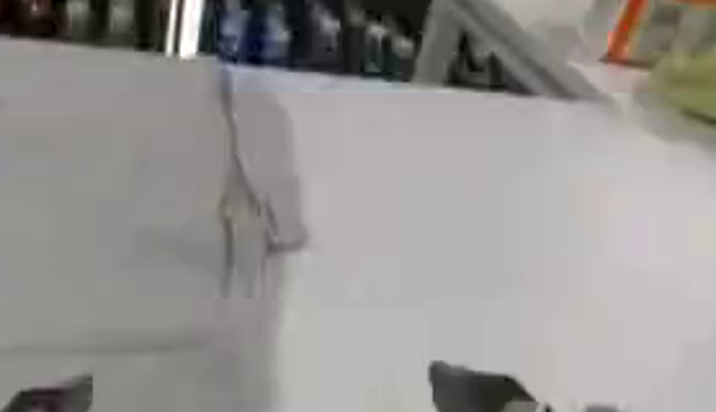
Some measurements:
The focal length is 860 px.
What is the true 3D distance from the surface at (585, 153) to the surface at (222, 243)?
[1] 644 millimetres [2] 328 millimetres
[2] 328 millimetres
Can you measure the surface at (122, 29) to the surface at (276, 160)?
[1] 1350 millimetres [2] 935 millimetres
[2] 935 millimetres
What distance is the surface at (325, 343) from the camera at?
[1] 383 millimetres [2] 581 millimetres
[1] 383 millimetres
Give me the range from the camera to the surface at (1, 27).
[1] 676 millimetres [2] 1298 millimetres [3] 352 millimetres [4] 2493 millimetres
[2] 1298 millimetres
